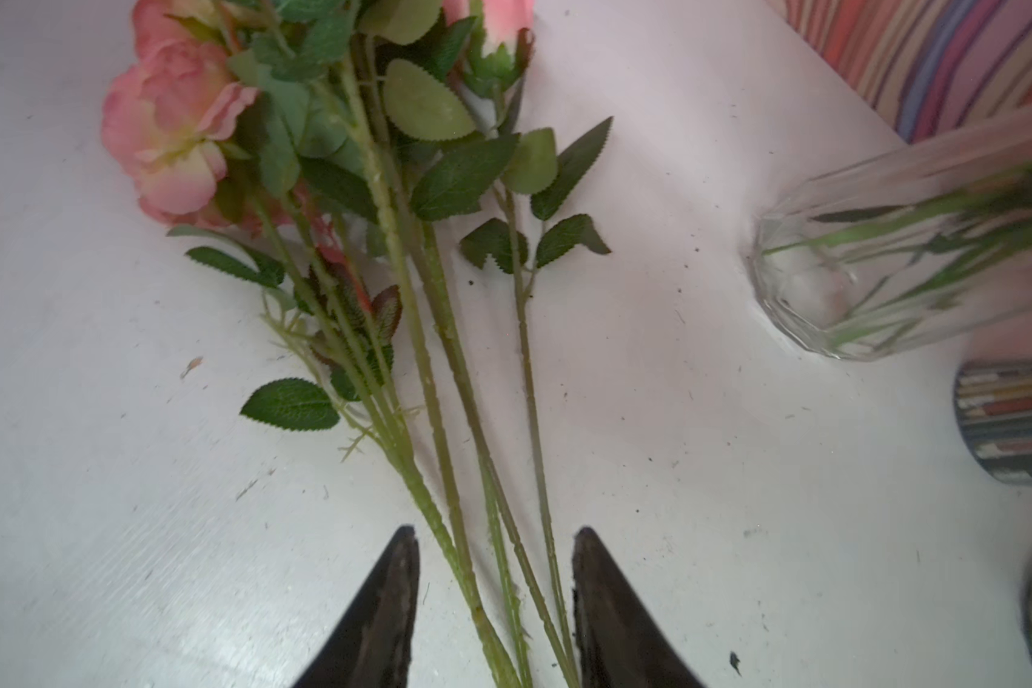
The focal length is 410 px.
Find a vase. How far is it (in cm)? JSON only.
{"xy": [920, 244], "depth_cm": 20.1}
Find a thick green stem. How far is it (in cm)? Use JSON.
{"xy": [511, 209], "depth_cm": 22.1}
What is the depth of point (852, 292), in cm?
22.8
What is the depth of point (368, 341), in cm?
19.1
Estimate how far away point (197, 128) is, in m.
0.145
